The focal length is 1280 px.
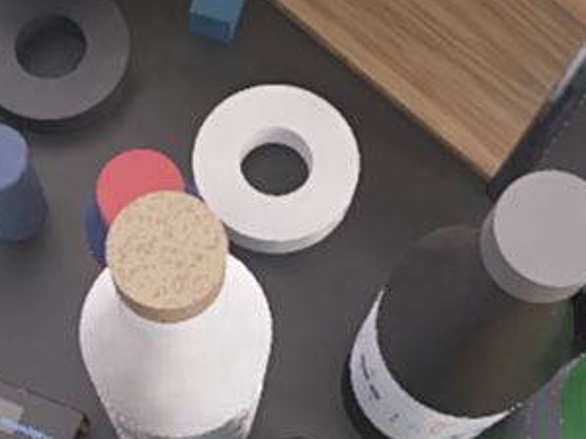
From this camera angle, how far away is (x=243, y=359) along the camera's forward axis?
38.4cm

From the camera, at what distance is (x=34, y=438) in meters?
0.500

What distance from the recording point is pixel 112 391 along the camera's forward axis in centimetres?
38.8

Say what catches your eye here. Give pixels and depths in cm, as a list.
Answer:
- block [217,4]: 56.6 cm

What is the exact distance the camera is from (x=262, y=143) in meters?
0.569

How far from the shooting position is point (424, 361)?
0.394m
